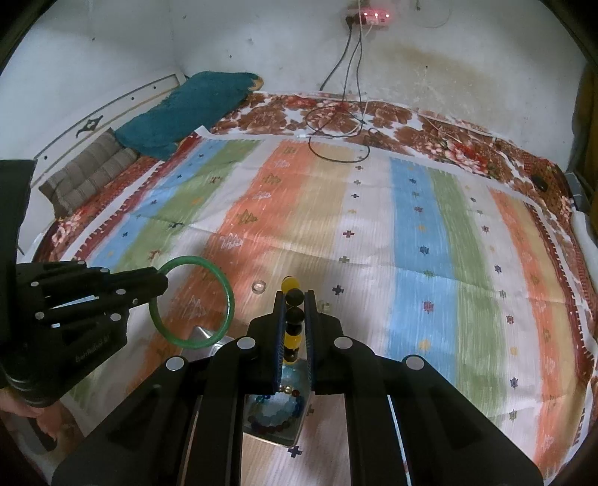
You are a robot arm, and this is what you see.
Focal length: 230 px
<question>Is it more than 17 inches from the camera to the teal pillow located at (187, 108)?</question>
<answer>Yes.</answer>
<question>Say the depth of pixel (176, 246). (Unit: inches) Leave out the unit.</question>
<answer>14.9</answer>
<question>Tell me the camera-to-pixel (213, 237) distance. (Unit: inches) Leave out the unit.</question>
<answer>15.4</answer>
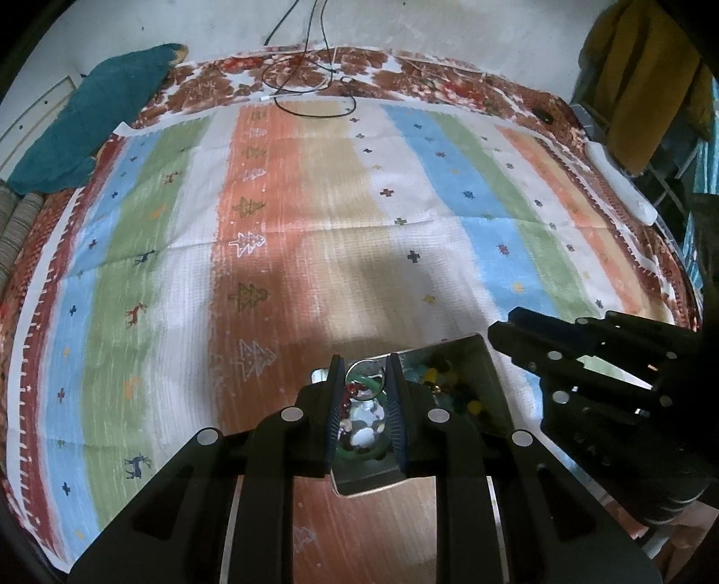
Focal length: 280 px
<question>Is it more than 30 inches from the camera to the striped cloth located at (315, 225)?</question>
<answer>No.</answer>
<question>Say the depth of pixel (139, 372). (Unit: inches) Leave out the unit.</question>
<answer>7.8</answer>
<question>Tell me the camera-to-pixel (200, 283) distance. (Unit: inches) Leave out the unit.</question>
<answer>10.1</answer>
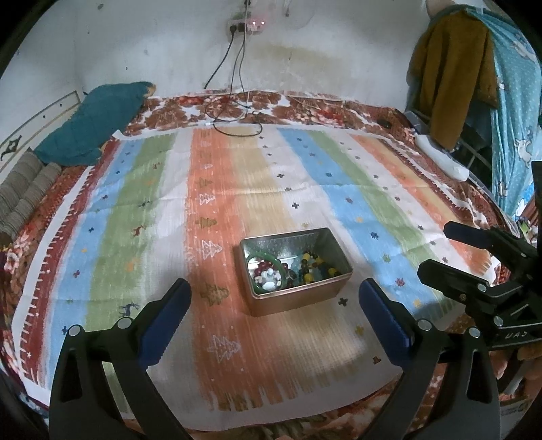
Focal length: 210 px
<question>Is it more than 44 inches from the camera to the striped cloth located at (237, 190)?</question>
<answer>No.</answer>
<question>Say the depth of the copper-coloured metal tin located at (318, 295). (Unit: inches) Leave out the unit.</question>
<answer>10.8</answer>
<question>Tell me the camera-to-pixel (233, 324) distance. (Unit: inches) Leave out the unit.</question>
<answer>9.9</answer>
